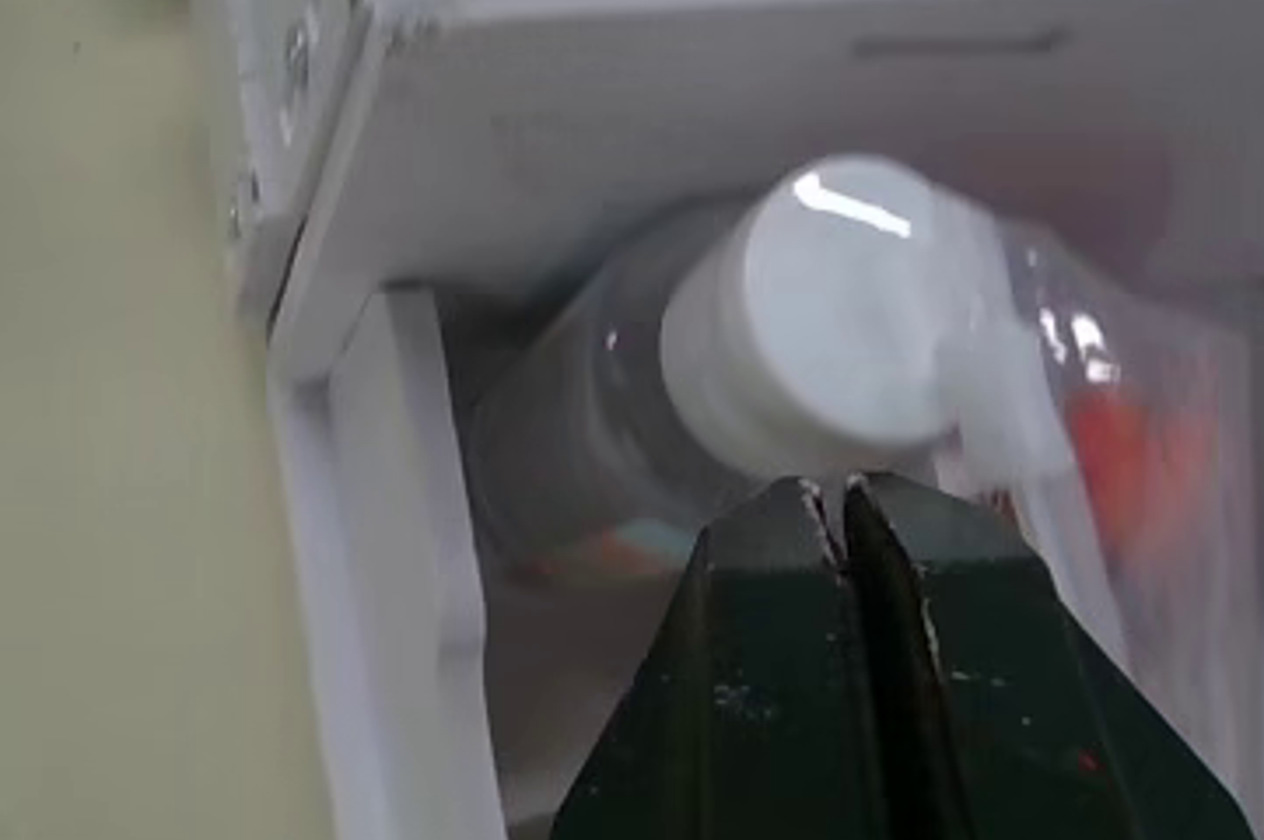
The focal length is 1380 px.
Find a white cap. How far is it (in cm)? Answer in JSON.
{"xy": [803, 337], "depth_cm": 10.8}
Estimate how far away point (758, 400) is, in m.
0.111
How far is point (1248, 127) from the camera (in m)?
0.148
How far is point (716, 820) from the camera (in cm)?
6.0
